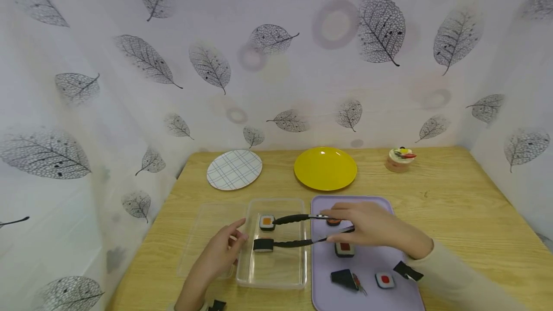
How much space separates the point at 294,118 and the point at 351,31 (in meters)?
0.290

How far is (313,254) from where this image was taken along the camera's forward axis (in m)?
0.498

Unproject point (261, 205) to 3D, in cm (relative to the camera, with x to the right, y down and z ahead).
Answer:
(-4.8, 16.9, 62.4)

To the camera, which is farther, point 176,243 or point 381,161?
point 381,161

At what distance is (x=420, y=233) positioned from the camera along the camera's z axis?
35.5 centimetres

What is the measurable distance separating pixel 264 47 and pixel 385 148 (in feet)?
1.749

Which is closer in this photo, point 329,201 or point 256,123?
point 329,201

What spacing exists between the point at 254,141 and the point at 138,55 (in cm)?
42.8

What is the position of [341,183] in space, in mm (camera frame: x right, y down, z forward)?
(194, 93, 616)

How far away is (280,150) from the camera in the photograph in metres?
0.767

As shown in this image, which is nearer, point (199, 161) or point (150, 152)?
point (150, 152)

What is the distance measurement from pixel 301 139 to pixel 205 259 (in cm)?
48.8

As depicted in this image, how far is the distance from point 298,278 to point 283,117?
0.492 m

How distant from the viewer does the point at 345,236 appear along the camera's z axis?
0.407m

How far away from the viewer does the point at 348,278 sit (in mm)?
449

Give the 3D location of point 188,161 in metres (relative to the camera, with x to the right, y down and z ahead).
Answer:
(-0.342, 0.026, 0.791)

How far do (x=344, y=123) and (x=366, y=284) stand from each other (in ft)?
1.564

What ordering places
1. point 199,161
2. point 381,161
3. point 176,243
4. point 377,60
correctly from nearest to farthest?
point 377,60
point 176,243
point 381,161
point 199,161

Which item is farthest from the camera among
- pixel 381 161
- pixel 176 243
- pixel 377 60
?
pixel 381 161

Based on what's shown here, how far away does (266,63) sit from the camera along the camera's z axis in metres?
0.529

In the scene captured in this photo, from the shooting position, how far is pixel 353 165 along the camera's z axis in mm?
643

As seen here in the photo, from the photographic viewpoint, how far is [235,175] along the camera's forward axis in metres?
0.712

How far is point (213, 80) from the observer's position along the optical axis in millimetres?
579
